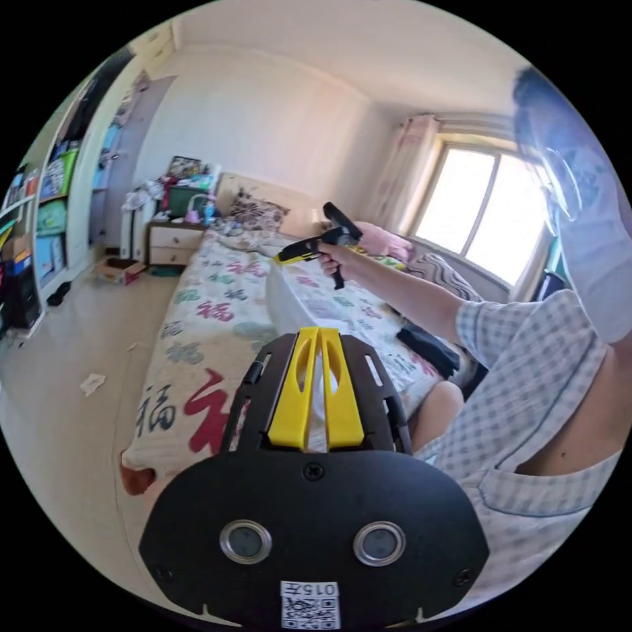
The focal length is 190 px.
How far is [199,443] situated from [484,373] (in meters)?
1.52

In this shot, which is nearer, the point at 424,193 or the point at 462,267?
the point at 462,267

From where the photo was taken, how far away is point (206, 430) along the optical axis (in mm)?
239

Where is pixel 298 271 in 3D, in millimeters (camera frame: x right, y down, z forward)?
(-112, -292, 1207)

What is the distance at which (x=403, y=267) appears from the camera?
66.46 inches

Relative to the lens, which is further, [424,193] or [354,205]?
[354,205]

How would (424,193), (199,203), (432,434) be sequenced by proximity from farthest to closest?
(424,193)
(199,203)
(432,434)

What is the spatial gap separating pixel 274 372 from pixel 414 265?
6.011ft

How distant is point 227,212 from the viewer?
1.77 meters

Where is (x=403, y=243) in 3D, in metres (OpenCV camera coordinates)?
(0.946, -0.796, 1.846)

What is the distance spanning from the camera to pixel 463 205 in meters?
1.58

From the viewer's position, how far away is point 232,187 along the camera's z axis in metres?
1.74

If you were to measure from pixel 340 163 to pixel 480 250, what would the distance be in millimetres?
2044

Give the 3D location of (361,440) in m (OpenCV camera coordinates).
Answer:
(0.016, 0.045, 0.058)

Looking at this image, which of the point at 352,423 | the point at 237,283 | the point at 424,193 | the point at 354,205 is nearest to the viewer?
the point at 352,423

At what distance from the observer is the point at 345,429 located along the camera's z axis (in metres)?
0.06

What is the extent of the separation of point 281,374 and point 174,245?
2036 mm

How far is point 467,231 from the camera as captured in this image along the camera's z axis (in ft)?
5.22

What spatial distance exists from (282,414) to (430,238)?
264.9 cm

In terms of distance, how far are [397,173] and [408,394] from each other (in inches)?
105.65

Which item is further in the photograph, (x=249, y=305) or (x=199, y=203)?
(x=199, y=203)

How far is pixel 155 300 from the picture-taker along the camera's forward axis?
47.77 inches

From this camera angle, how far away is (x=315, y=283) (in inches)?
42.50
